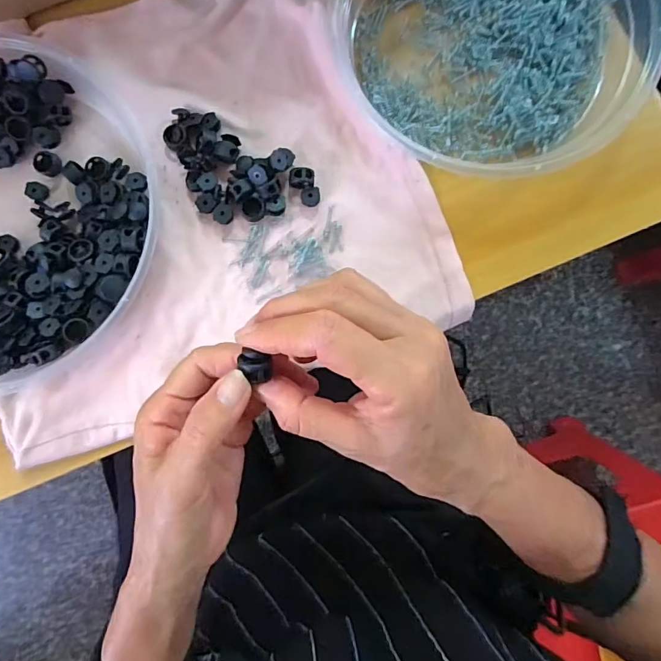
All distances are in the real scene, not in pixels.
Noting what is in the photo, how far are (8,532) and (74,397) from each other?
706 mm

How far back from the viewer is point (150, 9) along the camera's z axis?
29.2 centimetres

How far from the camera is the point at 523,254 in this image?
1.077 feet

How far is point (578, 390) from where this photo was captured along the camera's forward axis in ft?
2.937

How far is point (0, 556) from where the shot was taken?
0.794 meters

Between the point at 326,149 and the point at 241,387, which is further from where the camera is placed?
the point at 326,149

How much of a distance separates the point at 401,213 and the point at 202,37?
192 millimetres

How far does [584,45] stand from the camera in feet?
1.013

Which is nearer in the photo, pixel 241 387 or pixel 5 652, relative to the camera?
pixel 241 387

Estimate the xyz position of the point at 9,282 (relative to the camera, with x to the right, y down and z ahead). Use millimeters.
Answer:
(-213, -32, 274)

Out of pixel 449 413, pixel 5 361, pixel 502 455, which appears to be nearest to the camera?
pixel 449 413

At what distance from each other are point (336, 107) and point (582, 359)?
0.760 m

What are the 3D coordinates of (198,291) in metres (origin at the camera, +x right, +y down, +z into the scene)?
(-0.093, -0.029, 0.306)

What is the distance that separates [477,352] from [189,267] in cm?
67.1

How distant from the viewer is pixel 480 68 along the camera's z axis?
0.312 m

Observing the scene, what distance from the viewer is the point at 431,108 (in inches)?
12.05

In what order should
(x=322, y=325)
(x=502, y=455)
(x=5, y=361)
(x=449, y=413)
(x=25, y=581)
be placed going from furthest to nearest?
1. (x=25, y=581)
2. (x=5, y=361)
3. (x=502, y=455)
4. (x=449, y=413)
5. (x=322, y=325)

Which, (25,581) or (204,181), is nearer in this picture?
(204,181)

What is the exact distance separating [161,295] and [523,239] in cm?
25.4

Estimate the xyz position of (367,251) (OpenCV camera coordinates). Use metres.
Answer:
(0.024, -0.057, 0.314)

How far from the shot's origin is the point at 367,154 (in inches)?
12.24

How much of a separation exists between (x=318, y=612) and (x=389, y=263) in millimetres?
246

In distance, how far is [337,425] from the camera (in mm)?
213
